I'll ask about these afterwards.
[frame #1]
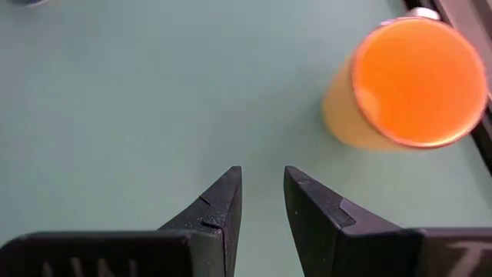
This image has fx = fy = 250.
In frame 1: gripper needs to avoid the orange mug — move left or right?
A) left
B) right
A
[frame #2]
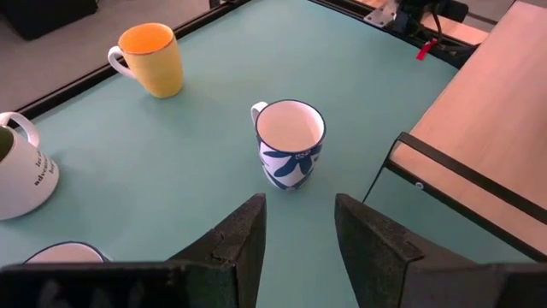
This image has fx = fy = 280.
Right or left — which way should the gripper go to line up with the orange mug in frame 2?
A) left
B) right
A
